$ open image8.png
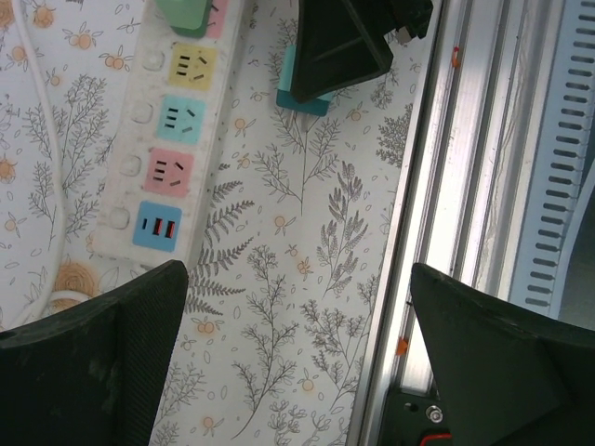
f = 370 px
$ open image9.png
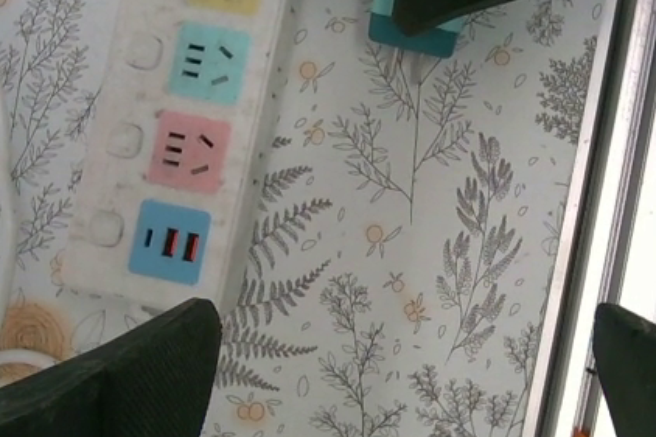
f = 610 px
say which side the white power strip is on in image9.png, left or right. left
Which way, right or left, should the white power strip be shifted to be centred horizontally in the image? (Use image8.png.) right
